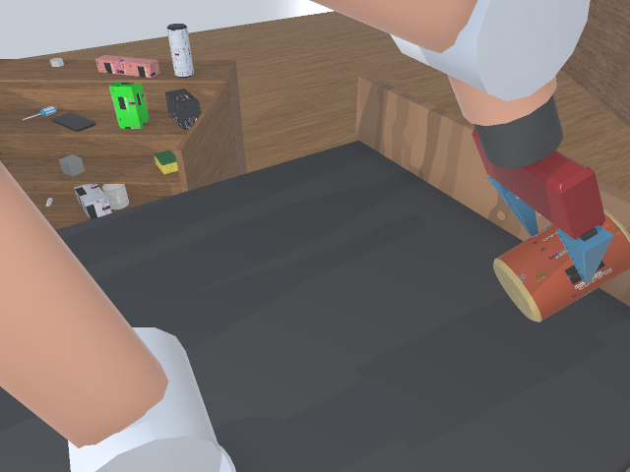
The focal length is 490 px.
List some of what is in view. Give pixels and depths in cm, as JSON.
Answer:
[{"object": "can", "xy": [554, 272], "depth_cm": 45.7}]

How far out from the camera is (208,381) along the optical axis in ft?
1.78

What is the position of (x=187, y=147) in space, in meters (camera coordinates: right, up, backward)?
(-0.274, 0.190, -1.063)

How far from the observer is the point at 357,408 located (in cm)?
51.5

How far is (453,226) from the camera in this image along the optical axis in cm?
77.7

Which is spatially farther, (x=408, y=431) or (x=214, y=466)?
(x=408, y=431)

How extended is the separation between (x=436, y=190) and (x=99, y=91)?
3.980 ft

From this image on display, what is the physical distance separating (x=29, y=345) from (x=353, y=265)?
0.51 metres

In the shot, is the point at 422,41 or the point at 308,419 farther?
the point at 308,419

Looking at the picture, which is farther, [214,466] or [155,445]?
[214,466]

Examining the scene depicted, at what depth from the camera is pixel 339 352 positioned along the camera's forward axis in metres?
0.57

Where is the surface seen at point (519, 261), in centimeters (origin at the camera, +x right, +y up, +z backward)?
(19.5, -2.4, -47.2)

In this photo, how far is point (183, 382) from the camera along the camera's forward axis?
1.128ft

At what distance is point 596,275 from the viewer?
1.502 feet

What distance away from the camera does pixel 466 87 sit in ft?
1.16

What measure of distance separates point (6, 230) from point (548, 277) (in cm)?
42.9

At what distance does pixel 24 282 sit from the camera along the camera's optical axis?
0.22 meters

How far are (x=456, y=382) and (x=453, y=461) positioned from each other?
3.69 inches
